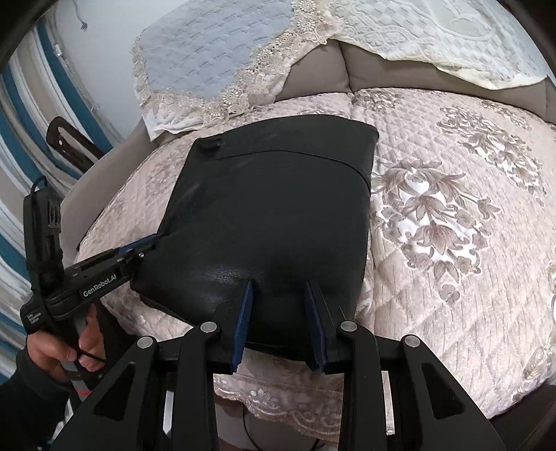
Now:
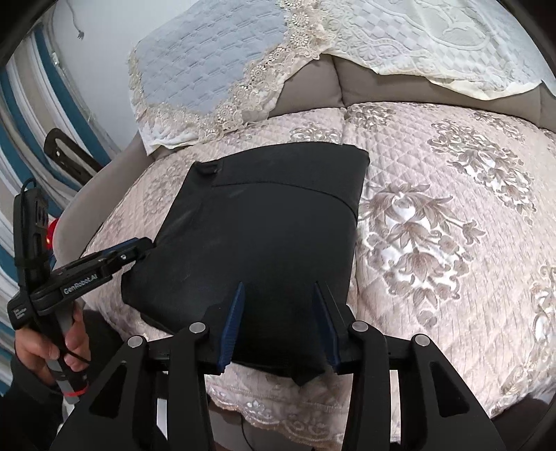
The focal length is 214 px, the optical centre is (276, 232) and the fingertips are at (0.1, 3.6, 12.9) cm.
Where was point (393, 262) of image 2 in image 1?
[410, 234]
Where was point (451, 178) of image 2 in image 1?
[462, 157]
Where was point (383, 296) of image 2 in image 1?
[402, 269]
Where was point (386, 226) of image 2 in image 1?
[400, 199]
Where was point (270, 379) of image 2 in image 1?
[279, 363]
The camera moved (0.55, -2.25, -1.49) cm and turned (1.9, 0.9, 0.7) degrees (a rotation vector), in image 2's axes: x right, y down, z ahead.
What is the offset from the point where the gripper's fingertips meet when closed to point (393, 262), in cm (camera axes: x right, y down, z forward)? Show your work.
Same point in image 1: (410, 234)
Lens distortion: too large to triangulate
Depth ≈ 17.8 cm
Right of the camera ≈ 11.0 cm
Down from the camera ≈ 2.8 cm
From the fingertips = (right, down, depth) - fingertips = (11.0, 2.8, 17.8) - (0.1, 3.6, 12.9) = (10.9, -0.8, 4.9) cm
Between the fingers? no
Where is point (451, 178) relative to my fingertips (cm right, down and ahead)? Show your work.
Same point in image 1: (462, 157)
Lens distortion: too large to triangulate
Depth ≈ 20.7 cm
Right of the camera ≈ 23.4 cm
Down from the camera ≈ -7.2 cm
From the fingertips = (right, down, depth) - fingertips = (23.4, -7.2, 20.7) - (0.1, 3.6, 12.9) = (23.3, -10.8, 7.8) cm
Between the fingers? no
